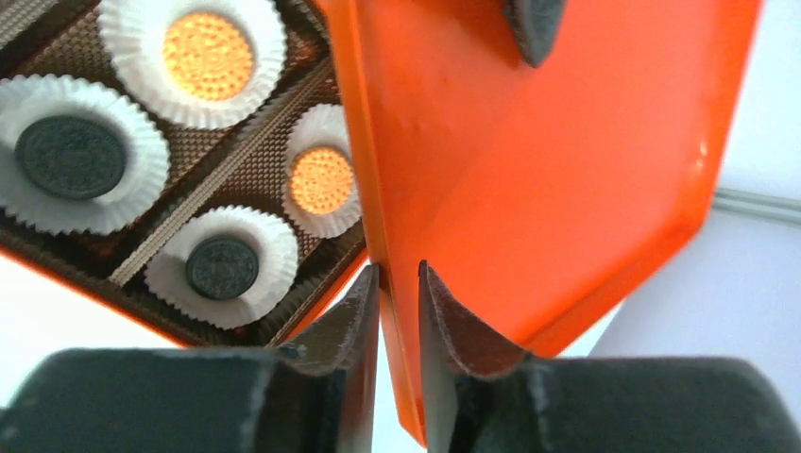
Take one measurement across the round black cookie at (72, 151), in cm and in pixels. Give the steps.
True span: about 4.4 cm
Edges: (57, 196), (83, 119)
Span in pixels = sqrt((83 - 57)^2 + (196 - 119)^2) = 81 px
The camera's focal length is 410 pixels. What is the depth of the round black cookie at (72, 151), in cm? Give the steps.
Depth = focal length * true span / span in pixels = 410 * 4.4 / 81 = 22.3 cm
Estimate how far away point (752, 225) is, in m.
0.640
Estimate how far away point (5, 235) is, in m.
0.192
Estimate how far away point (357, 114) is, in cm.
12.8
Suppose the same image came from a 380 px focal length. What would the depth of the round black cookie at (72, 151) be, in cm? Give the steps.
Depth = focal length * true span / span in pixels = 380 * 4.4 / 81 = 20.6 cm
